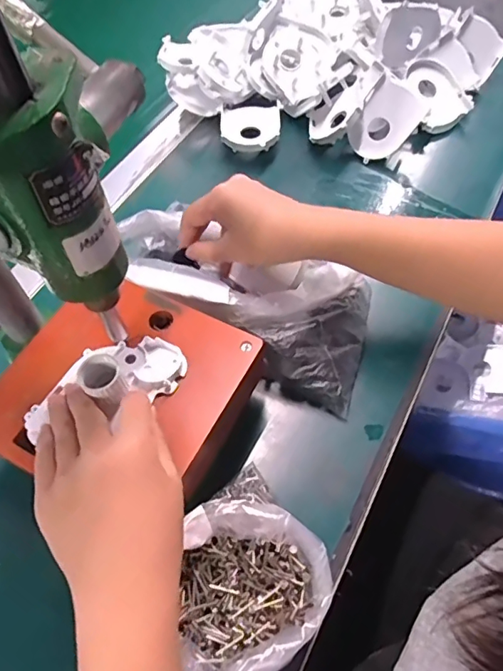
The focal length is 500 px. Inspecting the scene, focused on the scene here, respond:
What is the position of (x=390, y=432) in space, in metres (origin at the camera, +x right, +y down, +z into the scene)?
(0.107, 0.075, 0.385)

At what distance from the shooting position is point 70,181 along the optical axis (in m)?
0.203

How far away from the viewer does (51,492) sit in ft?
0.847

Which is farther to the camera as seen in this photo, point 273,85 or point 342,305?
point 273,85

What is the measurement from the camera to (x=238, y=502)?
0.332m

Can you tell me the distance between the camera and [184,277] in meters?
0.397

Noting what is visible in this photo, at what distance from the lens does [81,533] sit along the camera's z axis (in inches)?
9.54

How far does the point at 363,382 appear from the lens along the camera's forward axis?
424mm

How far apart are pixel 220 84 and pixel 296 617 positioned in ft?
1.695

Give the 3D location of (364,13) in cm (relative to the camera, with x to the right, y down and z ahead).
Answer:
(13.3, -38.0, 59.1)

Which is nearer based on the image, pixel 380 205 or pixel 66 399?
pixel 66 399

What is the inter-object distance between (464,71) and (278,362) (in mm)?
441

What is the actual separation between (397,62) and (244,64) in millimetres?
180

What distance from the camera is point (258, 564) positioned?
322 mm

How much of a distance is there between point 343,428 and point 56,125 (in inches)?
11.60

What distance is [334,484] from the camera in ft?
1.224

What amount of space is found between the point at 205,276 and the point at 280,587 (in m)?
0.229

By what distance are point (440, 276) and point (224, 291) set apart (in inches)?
6.34

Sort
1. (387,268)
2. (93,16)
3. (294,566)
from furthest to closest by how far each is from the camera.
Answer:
(93,16), (387,268), (294,566)

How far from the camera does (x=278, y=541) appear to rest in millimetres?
324

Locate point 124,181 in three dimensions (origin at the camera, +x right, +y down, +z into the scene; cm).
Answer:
(-14.0, -16.9, 55.1)

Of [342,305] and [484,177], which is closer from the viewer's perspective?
[342,305]

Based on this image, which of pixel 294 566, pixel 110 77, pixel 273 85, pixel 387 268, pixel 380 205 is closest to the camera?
pixel 110 77
